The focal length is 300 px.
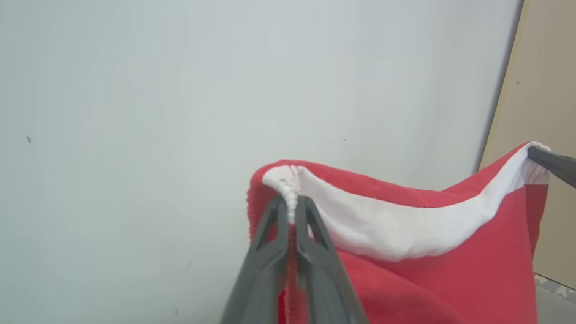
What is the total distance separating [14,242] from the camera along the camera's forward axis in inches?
13.70

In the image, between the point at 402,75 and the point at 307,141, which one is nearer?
the point at 307,141

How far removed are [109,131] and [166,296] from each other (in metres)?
0.29

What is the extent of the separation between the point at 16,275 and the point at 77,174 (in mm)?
151

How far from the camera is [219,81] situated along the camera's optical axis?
48.5cm

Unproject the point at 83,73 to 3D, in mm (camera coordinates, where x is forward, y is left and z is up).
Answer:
(366, 257, 112)

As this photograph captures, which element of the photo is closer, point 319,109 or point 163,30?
point 163,30

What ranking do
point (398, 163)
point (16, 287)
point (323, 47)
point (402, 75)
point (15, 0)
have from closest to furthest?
1. point (15, 0)
2. point (16, 287)
3. point (323, 47)
4. point (402, 75)
5. point (398, 163)

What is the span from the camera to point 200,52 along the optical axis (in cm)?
45.7

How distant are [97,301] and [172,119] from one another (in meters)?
0.30

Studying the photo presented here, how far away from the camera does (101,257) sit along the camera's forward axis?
41.8 cm

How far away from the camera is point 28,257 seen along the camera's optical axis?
1.181 feet

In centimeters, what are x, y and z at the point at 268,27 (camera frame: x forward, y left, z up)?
(52.4, 3.4, 23.1)

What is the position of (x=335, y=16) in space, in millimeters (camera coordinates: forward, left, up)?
(612, -94, 290)

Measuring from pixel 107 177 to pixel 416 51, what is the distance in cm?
78.5

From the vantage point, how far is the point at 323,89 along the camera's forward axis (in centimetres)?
63.6

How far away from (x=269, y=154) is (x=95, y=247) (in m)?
0.32

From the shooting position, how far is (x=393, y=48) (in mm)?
750

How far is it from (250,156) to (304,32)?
10.05 inches

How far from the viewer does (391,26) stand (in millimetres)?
727

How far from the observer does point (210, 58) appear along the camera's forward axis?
46.9 cm

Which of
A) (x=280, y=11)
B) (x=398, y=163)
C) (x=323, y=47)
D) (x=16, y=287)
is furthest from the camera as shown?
(x=398, y=163)

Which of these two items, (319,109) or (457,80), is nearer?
(319,109)
